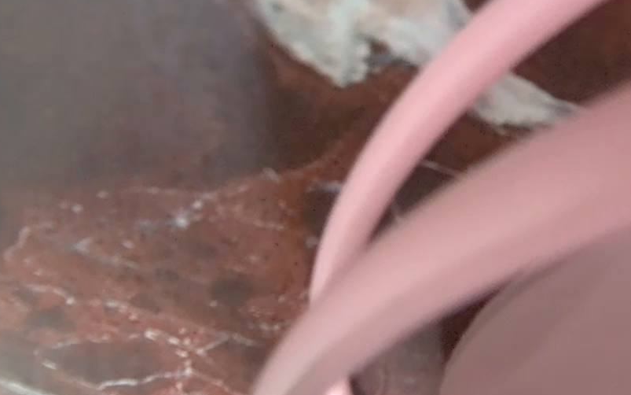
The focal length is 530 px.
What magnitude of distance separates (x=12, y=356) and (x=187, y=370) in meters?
0.036

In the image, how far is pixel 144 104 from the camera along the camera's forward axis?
2.69 inches

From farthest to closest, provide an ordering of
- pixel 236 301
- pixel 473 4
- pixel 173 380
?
pixel 173 380 > pixel 236 301 > pixel 473 4

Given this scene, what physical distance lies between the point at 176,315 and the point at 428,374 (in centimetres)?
4.6

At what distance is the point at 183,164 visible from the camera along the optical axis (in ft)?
0.244

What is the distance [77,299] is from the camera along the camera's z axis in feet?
0.337

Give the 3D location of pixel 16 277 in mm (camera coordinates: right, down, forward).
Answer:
(-48, 11, 101)

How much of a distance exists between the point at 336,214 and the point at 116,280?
0.042 metres

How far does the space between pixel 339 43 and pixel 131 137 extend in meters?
0.032

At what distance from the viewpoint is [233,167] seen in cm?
7.3

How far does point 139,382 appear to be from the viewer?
0.121 metres

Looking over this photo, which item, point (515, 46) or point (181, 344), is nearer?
point (515, 46)

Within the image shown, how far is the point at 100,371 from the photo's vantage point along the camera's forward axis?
0.395 feet

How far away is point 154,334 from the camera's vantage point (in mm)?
107

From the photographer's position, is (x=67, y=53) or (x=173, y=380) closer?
(x=67, y=53)

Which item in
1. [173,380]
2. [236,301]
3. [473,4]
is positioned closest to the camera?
[473,4]

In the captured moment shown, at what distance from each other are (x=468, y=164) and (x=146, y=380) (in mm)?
84

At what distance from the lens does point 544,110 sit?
58 millimetres

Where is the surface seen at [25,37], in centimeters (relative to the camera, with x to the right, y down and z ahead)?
(-3.3, -1.8, 6.5)

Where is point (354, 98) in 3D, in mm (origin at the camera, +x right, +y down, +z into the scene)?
(5, -11, 61)

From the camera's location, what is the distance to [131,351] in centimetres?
11.3

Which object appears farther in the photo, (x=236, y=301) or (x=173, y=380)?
(x=173, y=380)

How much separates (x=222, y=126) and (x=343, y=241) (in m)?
0.024
